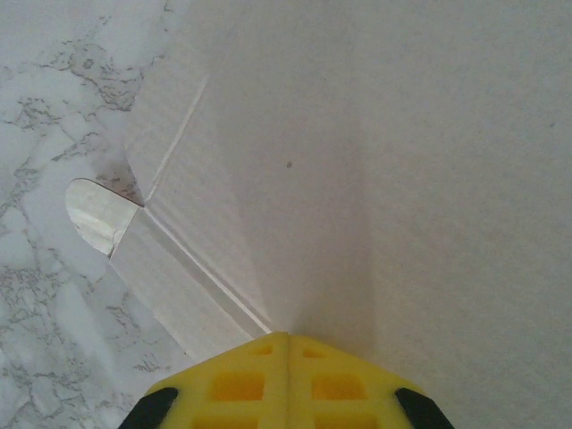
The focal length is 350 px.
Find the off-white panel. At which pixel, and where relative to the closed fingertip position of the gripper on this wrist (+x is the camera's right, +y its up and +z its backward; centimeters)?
(375, 179), offset (2.2, 4.5, 0.6)

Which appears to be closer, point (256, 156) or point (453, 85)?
point (453, 85)

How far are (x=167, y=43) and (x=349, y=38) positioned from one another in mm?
63

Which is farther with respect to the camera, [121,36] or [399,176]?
[121,36]

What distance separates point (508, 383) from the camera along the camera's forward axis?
0.245 feet

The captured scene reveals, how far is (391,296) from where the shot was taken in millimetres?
85

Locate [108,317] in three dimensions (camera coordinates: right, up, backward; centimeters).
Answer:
(-6.5, -3.7, -12.9)

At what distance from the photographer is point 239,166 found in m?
0.104

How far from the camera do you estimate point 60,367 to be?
0.141 m

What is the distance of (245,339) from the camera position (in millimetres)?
103

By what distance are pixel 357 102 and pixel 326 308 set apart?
5.4 centimetres

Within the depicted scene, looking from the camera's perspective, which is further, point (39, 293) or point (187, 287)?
point (39, 293)

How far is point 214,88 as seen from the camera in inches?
4.24

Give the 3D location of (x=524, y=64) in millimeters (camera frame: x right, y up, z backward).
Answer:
(50, 32, -73)

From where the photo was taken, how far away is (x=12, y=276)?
15.5 centimetres

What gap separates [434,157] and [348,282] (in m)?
0.037

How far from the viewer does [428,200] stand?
0.082 m
